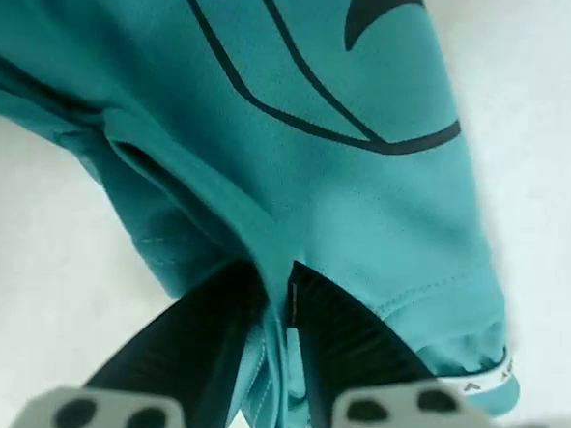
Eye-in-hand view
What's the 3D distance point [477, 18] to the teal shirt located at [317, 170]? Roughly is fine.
approx. 7 cm
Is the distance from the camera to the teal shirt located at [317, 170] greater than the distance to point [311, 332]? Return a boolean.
true
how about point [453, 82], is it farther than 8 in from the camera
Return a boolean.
false
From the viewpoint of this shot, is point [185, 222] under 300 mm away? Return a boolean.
true
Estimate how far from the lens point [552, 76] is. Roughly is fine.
approx. 13 cm
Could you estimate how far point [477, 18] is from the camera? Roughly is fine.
approx. 13 cm
